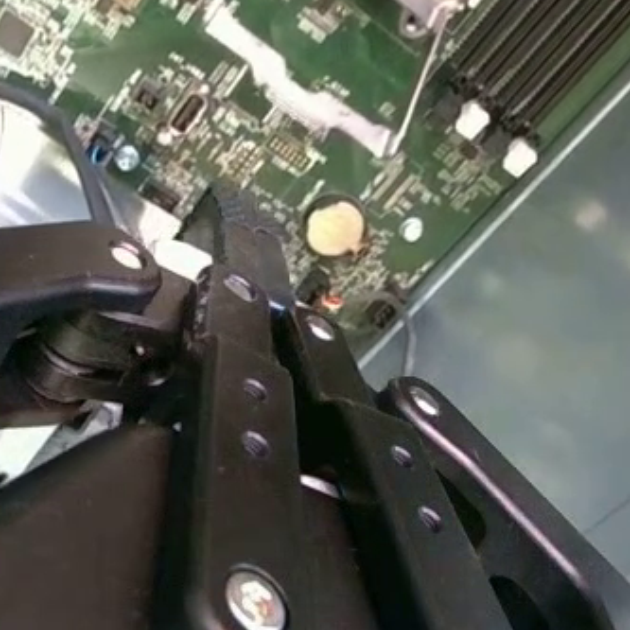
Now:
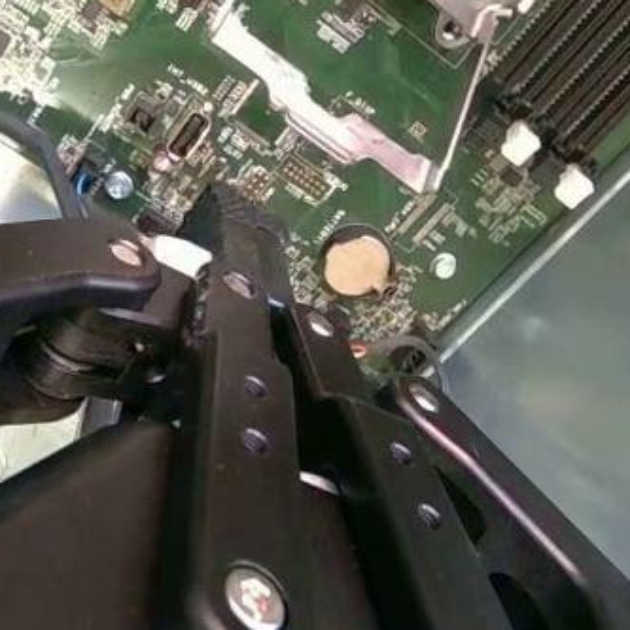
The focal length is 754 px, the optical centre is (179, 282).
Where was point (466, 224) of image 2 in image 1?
[430, 192]
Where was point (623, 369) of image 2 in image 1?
[555, 308]
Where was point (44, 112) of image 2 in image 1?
[62, 94]
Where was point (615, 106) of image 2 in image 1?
[556, 88]
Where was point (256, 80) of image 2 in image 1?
[245, 65]
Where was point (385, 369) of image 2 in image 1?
[361, 324]
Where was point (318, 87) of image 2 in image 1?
[300, 72]
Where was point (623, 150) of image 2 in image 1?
[565, 127]
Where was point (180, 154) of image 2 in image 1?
[180, 129]
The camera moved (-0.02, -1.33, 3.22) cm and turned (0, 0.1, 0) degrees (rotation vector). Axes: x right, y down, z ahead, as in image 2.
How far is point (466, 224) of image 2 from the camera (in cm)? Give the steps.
In image 1: (430, 192)
Lens distortion: small
With the camera's turn undone = (430, 192) rotated by (0, -0.1, 0) degrees = (429, 192)
Disparity in x = 429 - 466 = -37 px
Pixels from centre = 429 - 179 = 250 px
Depth = (focal length * move right - pixels from centre * move ahead) / disparity = (754 * (-0.02) - 250 * 3.22) / (-37) = (-15.08 - 805) / (-37) = -820.08 / (-37) = 22.2 cm
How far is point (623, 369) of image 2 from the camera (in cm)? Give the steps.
In image 1: (555, 308)
Lens distortion: small
With the camera's turn undone = (555, 308) rotated by (0, -0.1, 0) degrees = (553, 308)
Disparity in x = 553 - 623 = -70 px
Pixels from centre = 553 - 179 = 374 px
Depth = (focal length * move right - pixels from centre * move ahead) / disparity = (754 * (-0.02) - 374 * 3.22) / (-70) = (-15.08 - 1204.28) / (-70) = -1219.36 / (-70) = 17.4 cm
